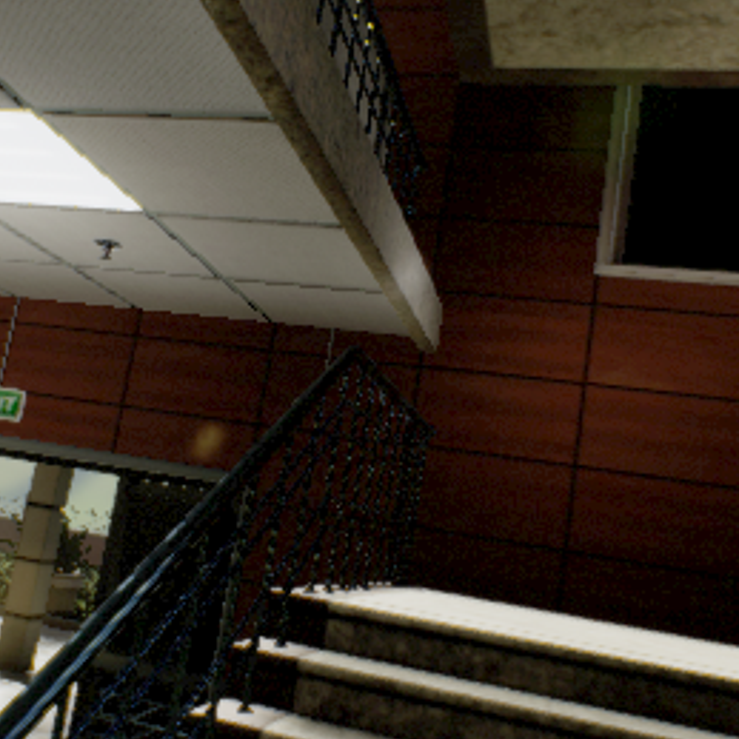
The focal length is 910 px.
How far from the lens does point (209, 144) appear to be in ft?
10.8

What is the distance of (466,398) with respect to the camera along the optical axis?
5739 millimetres

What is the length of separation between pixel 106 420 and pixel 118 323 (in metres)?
0.69

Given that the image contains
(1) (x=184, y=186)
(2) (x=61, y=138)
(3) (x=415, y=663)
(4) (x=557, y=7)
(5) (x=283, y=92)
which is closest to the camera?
(5) (x=283, y=92)

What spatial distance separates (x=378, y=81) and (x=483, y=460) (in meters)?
2.33

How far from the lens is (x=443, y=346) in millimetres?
5838

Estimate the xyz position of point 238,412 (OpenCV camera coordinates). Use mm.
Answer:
(-892, 283, 6011)

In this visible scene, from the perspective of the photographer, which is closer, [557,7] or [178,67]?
[178,67]

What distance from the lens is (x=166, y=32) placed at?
2560 millimetres

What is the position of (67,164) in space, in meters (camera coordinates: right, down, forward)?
(-1.26, -0.85, 3.69)

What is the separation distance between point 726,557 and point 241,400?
3051 mm

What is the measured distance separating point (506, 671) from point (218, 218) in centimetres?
230

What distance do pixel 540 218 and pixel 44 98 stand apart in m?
3.56

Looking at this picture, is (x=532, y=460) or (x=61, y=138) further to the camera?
(x=532, y=460)

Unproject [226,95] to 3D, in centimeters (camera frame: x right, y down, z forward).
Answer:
(-47, -88, 290)

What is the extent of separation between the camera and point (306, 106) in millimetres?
2799

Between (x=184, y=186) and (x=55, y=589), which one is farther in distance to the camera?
(x=55, y=589)

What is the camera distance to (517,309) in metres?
5.80

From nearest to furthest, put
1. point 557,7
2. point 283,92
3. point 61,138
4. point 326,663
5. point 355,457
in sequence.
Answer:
point 283,92 → point 326,663 → point 61,138 → point 557,7 → point 355,457

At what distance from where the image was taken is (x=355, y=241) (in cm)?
387

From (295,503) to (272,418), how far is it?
1.91 ft

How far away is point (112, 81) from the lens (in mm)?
2900

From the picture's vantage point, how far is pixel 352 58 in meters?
4.18
